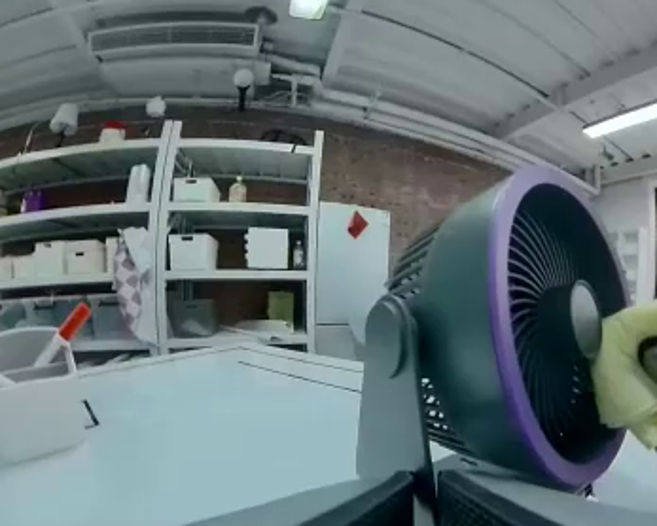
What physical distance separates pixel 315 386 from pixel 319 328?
164.3 centimetres

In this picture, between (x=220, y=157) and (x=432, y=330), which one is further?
(x=220, y=157)

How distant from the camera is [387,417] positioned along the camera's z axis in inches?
4.15

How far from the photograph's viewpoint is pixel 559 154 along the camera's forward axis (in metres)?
3.011

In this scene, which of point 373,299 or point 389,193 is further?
point 389,193

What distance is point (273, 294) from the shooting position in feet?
7.090

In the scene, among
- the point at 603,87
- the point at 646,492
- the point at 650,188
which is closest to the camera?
the point at 646,492

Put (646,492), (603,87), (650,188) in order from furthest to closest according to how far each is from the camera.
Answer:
1. (650,188)
2. (603,87)
3. (646,492)

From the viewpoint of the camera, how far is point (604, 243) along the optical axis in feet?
0.401

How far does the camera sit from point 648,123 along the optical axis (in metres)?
1.759

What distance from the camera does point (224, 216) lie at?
2128mm

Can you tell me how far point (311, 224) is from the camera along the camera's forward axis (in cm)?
200.2

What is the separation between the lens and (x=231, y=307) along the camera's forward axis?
95.68 inches

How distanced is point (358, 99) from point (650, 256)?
3869 millimetres

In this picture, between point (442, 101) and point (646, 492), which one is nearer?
point (646, 492)

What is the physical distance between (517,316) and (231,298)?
8.222ft

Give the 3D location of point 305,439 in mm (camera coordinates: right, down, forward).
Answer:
(-28, 152, 227)

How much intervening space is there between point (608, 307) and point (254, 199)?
104.38 inches

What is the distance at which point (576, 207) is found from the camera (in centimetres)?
12.2

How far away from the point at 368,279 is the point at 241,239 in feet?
3.724

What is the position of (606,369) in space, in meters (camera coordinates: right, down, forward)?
(0.142, 0.050, 0.094)

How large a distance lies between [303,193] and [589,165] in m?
3.886

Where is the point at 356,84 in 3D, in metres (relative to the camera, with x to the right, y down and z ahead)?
(0.182, -1.775, 2.752)
